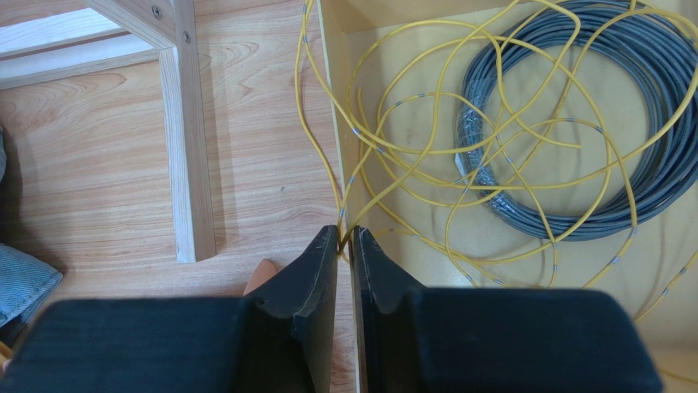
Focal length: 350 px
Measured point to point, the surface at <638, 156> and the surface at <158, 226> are 0.279 meters apart.
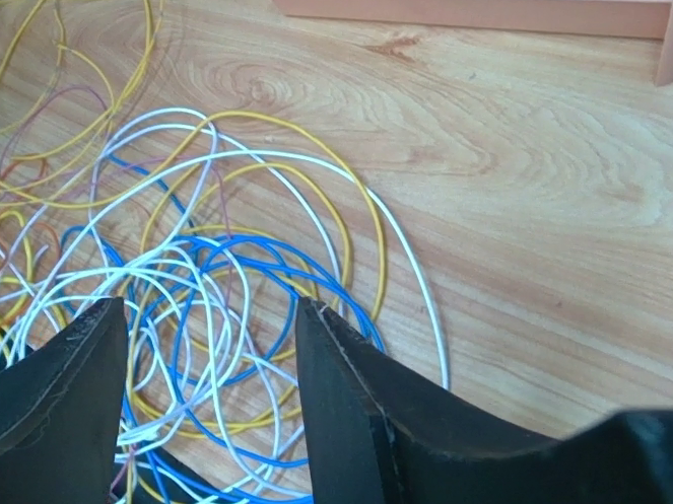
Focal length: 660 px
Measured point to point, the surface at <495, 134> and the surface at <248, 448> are 0.159 meters apart.
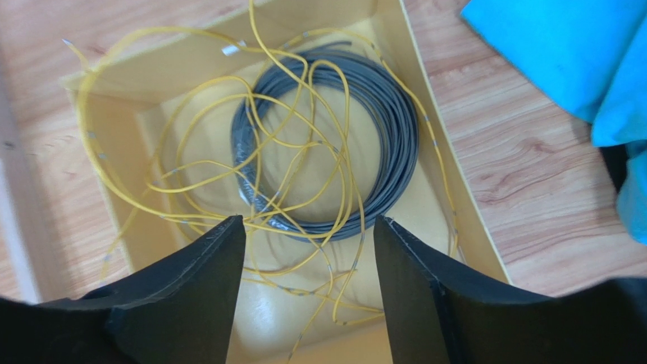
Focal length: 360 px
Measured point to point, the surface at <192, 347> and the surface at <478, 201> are 0.195 meters apart.
